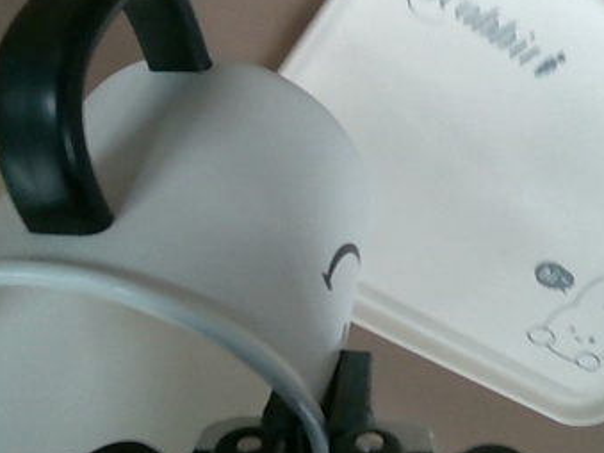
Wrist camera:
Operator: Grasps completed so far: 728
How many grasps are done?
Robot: 728 grasps
Operator: How far does the camera sit from the spot at (102, 425)? Tell me briefly.
Robot: That's 0.189 m.
Operator: Which of these is closer to the viewer: the spot at (323, 223) or the spot at (424, 330)? Tell me briefly.
Robot: The spot at (323, 223) is nearer the lens.
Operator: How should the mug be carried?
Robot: Keep it upright and hold it firmly so that nothing inside spills.
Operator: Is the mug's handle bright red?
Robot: No, the mug's handle is black.
Operator: How far is the tray at (558, 166) from where the picture was taken? Tell me briefly.
Robot: It's roughly 0.357 m from the lens.
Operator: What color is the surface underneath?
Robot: Plain brown
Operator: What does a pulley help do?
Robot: A pulley helps lift or move loads by redirecting the pull on a rope.
Operator: For the spot at (474, 107) and the cup at (196, 234), whose distance to the camera is larger? Tell me briefly.
Robot: The farther one is the spot at (474, 107).
